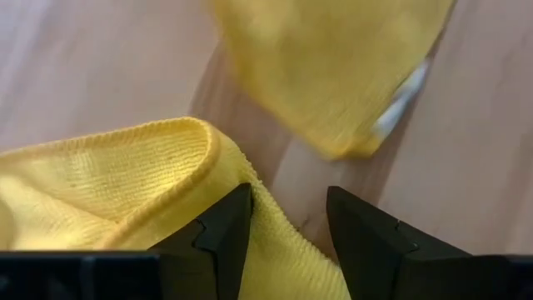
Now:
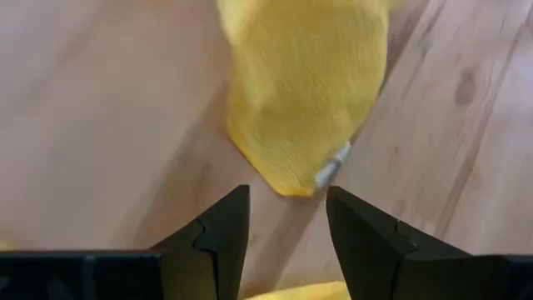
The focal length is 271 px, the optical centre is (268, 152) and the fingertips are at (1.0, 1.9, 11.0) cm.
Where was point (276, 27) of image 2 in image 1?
out of view
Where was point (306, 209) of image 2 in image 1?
[379, 162]
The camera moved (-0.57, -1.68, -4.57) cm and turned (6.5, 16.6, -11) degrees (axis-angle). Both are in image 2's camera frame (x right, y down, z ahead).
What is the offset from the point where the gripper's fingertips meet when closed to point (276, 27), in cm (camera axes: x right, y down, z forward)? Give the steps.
Same point in image 1: out of view, so can't triangulate
Depth ≈ 10.9 cm
Right of the camera = (x - centre x) * depth / focal length = (276 - 268) * 10.9 / 271 = 0.3 cm
Down from the camera = (y - centre y) * depth / focal length = (27 - 152) * 10.9 / 271 = -5.0 cm
From the fingertips = (right, down, depth) - fingertips = (0.3, -5.0, 10.9) - (1.0, 1.9, 11.0) = (-0.7, -6.9, -0.1) cm
If I closed now, would that point be between the fingertips? no
